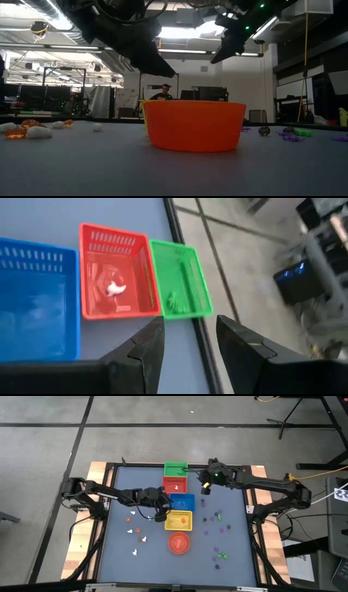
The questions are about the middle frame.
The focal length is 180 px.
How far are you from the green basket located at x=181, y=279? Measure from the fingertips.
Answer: Looks like 30.0 cm.
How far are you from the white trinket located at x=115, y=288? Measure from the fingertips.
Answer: Looks like 22.4 cm.
